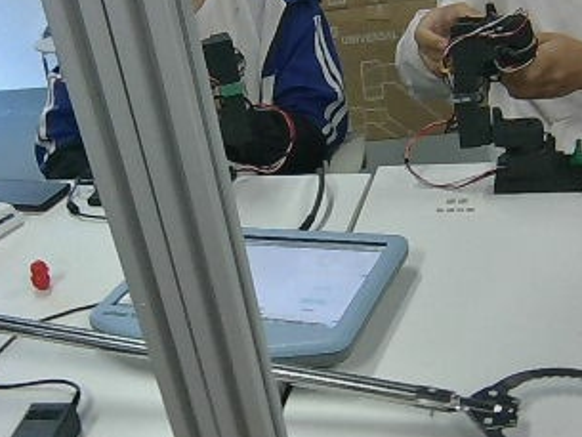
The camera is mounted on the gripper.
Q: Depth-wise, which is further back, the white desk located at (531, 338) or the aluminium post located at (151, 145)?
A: white desk
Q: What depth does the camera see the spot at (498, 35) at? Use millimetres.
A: 1089
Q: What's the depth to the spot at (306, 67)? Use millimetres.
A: 1491
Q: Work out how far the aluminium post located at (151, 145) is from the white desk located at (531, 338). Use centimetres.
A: 52.2
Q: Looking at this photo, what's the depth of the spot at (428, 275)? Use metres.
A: 0.948
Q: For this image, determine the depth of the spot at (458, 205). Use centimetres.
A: 107.2
